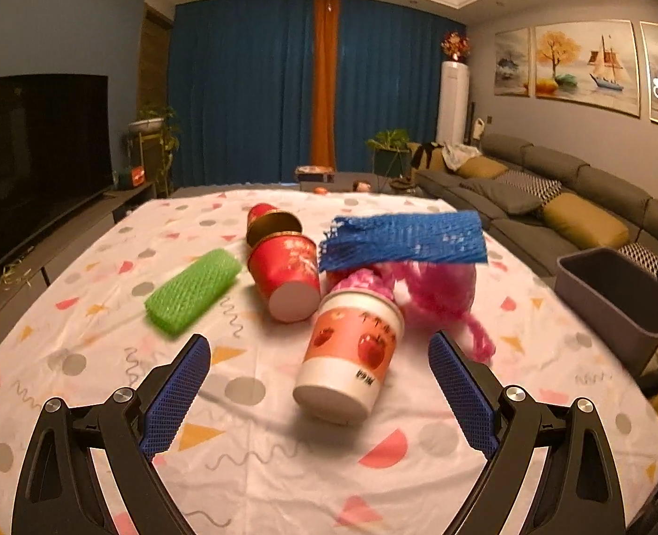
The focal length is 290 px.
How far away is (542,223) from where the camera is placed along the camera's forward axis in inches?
60.35

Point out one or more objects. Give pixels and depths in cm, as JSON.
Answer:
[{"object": "paper cup", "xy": [347, 355], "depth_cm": 17.0}]

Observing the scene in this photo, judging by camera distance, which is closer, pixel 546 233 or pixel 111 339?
pixel 111 339

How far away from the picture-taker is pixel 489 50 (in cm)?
218.7

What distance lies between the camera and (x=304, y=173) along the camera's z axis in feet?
5.865

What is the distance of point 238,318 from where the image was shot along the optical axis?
0.918 ft

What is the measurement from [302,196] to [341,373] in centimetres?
53.7

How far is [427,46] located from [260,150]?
2.472 meters

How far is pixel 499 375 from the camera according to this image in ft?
0.734

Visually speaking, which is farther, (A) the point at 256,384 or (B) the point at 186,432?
(A) the point at 256,384

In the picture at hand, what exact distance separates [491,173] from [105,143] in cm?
299.2

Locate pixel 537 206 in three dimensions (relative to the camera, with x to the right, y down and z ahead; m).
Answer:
(1.415, -0.399, 1.525)

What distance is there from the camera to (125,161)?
1.834 m

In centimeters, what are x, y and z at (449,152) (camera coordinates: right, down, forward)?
(120.7, -113.4, 251.5)

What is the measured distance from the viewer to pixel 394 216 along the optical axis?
0.289m

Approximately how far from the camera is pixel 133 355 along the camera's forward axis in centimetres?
21.4

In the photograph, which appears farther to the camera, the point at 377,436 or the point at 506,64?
the point at 506,64

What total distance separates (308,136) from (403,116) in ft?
3.848
